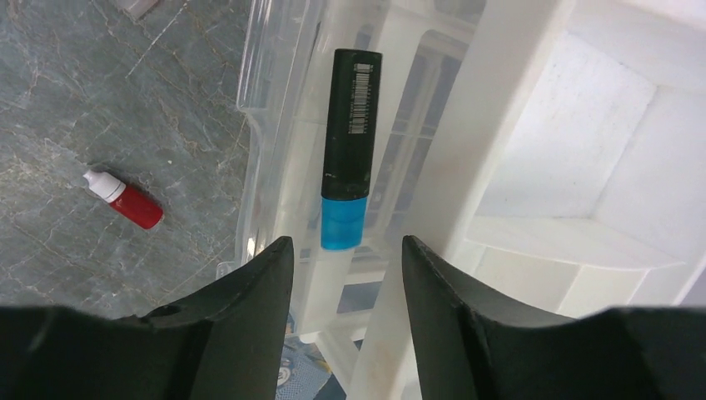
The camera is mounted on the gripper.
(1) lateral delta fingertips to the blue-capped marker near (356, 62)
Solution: Right: 0.004 m
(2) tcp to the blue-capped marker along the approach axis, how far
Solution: 0.071 m
